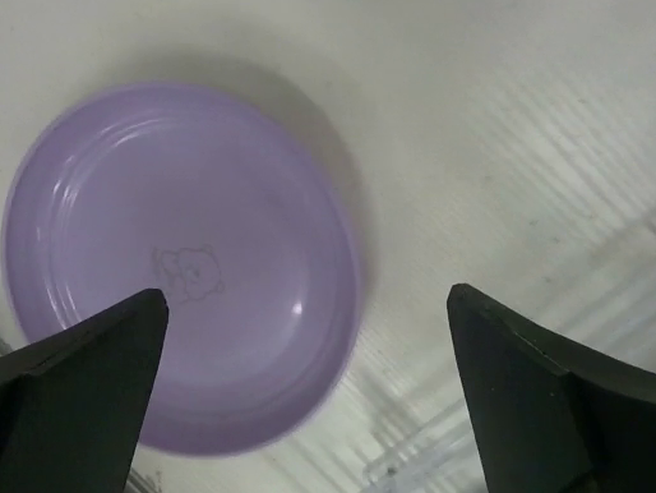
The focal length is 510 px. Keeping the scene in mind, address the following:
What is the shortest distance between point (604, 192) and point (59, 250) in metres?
0.281

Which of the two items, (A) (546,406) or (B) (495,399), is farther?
(B) (495,399)

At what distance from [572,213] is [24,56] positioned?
0.954 ft

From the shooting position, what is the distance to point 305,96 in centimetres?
24.2

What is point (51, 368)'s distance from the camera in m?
0.087

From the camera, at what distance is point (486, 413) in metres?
0.115

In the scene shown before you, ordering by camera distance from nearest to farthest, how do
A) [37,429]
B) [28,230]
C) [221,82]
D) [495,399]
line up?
[37,429], [495,399], [221,82], [28,230]

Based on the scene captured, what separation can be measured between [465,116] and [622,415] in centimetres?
18.9

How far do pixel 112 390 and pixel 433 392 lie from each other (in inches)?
7.54

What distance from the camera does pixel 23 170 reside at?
25.7 centimetres

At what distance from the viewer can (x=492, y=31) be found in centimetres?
22.0

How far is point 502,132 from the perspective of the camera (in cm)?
23.0

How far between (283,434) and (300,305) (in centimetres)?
6.6

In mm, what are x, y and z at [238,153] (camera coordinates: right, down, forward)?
(-45, -46, 251)

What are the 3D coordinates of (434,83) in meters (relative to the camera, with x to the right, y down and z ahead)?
(0.049, -0.075, 0.230)

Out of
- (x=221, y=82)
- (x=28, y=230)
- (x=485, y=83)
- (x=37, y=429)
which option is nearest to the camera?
(x=37, y=429)

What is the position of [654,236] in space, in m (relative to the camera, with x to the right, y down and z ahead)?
(0.148, -0.004, 0.228)

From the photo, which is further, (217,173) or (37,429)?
(217,173)

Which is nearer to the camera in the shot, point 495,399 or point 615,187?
point 495,399

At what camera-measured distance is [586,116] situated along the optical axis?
22.2 centimetres

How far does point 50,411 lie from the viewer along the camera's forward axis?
86 millimetres

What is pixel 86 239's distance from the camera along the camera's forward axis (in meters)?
0.278

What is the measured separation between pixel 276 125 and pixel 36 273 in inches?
6.29
